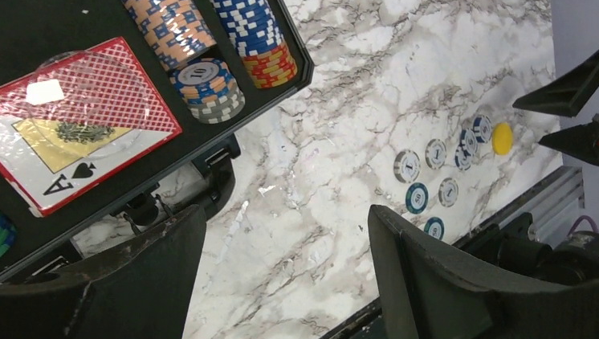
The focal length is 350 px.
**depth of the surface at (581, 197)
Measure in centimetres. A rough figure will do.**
Maybe 70 cm.

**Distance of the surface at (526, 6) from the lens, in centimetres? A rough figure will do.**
It's about 55 cm away.

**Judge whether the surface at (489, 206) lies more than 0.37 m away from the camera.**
yes

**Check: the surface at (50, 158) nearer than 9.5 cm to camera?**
no

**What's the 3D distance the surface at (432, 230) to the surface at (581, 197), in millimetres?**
Estimated: 479 mm.

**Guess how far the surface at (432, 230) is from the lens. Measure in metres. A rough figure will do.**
I'd estimate 0.46 m.

